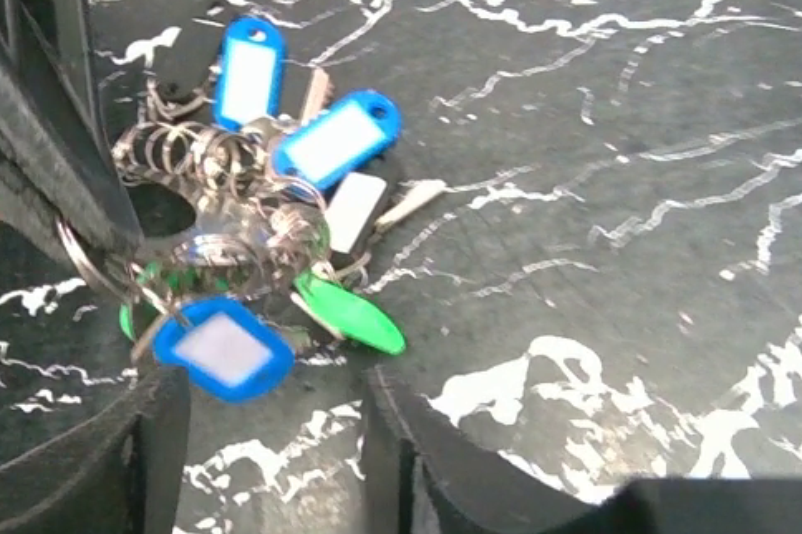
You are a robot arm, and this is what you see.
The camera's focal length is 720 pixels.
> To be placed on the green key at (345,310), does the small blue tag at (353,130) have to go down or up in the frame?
down
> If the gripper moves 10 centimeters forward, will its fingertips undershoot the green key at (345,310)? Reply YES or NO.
NO
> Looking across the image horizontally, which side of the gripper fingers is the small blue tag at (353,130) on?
right
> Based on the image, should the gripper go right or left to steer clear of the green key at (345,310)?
left
